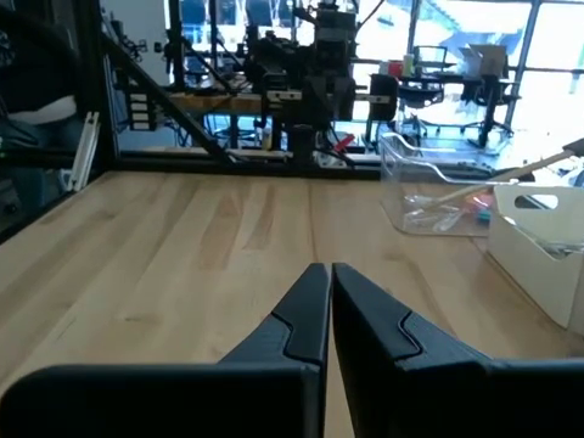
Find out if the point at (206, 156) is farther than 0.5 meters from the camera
yes

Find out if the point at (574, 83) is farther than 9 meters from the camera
no

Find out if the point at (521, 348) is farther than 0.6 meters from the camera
no

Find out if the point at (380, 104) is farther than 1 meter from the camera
no

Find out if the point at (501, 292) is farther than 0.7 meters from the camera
no

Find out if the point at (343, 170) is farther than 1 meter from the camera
no

